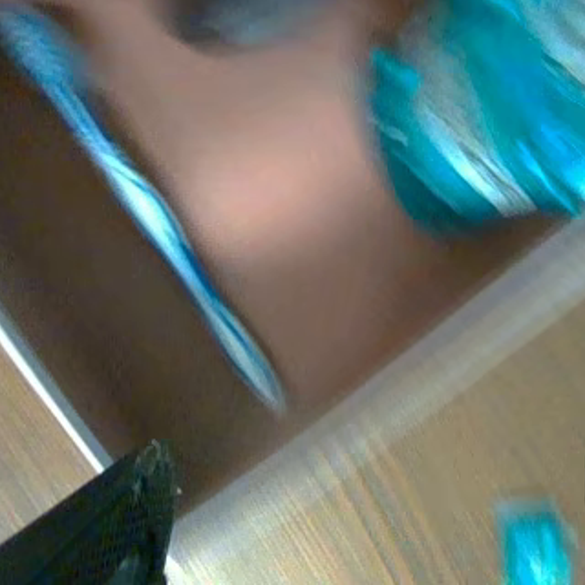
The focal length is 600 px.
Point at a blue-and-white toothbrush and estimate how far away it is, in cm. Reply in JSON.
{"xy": [42, 48], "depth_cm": 24.7}
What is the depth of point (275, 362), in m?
0.272
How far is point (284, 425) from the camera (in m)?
0.272
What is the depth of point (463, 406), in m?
0.299
